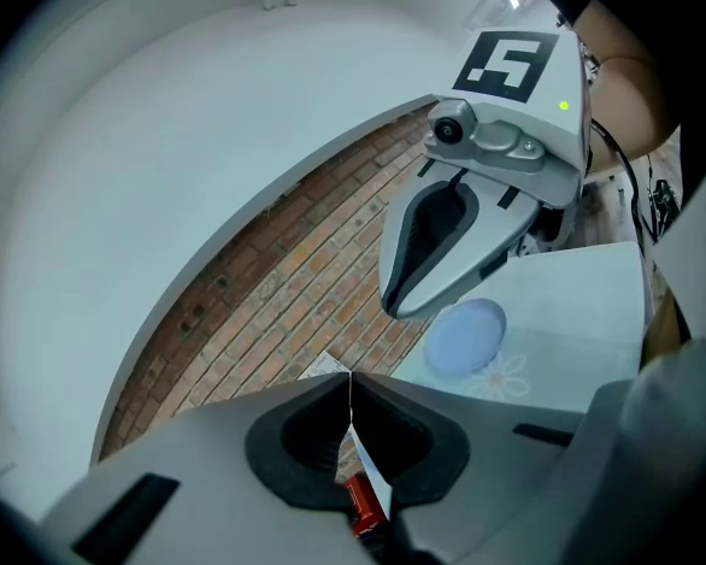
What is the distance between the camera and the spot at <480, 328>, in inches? About 18.4 inches.
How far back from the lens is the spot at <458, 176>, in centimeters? About 10.0 centimeters.
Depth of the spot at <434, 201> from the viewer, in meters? About 0.114 meters.
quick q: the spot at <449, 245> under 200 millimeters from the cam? Yes.
